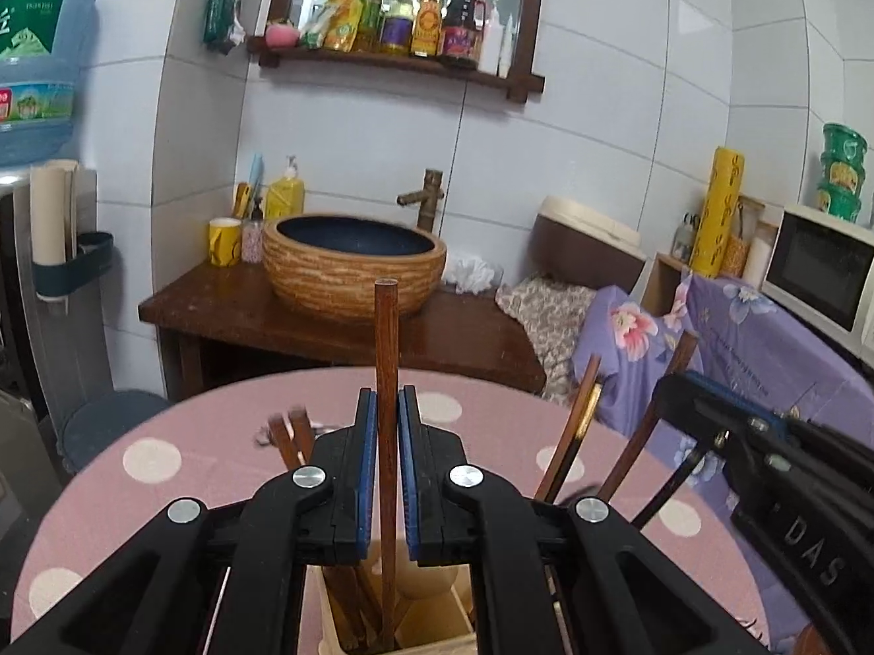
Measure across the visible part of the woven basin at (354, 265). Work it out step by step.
Physical span ≈ 34.8 cm
Edges: (262, 258), (441, 279)
Span in the image = √((441 - 262)² + (279 - 258)²) = 180 px
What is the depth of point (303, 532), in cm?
6.8
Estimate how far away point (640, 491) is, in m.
0.411
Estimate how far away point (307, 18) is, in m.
0.894
